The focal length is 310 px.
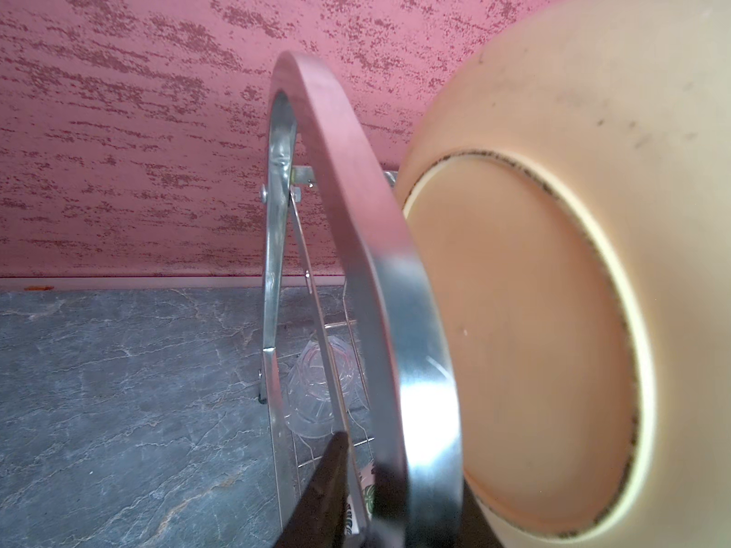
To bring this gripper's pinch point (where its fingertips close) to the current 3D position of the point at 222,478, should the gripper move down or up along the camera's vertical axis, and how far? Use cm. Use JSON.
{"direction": "down", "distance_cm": 16.8}

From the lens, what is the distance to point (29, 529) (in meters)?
0.310

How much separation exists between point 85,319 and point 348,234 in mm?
511

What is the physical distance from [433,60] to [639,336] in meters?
0.351

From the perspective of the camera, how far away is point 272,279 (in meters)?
0.238

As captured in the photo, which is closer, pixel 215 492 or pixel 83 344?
pixel 215 492

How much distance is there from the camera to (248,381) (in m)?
0.434

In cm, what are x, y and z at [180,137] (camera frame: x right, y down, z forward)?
(-19.6, -13.6, 34.3)

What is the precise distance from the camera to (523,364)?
8.3 cm

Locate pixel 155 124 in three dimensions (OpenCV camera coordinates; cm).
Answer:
(-21.2, -14.2, 32.9)

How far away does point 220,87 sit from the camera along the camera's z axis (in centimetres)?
31.2

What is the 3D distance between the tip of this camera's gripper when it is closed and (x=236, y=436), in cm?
36.7

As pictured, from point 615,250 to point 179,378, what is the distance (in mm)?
475

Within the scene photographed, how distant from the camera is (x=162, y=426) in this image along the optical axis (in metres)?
0.381

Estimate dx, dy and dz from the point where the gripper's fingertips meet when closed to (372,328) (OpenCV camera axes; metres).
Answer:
(-0.005, -0.041, -0.035)

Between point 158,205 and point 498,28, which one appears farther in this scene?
point 158,205

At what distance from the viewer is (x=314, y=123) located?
0.264ft

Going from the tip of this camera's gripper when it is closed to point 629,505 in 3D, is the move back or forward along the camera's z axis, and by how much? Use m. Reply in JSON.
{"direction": "back", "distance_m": 0.029}

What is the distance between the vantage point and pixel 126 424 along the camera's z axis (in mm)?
374

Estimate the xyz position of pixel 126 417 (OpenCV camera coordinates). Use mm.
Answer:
(-274, 154, 377)

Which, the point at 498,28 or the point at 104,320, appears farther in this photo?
the point at 104,320

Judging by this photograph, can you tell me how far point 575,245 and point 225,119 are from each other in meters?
0.364

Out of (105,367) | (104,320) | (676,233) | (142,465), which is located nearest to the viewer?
(676,233)

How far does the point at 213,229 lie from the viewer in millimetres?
452

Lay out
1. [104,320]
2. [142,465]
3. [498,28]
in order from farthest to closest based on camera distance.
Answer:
[104,320], [142,465], [498,28]

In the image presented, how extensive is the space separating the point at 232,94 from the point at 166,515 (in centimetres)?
41.1

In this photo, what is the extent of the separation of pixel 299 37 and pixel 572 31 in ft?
0.961
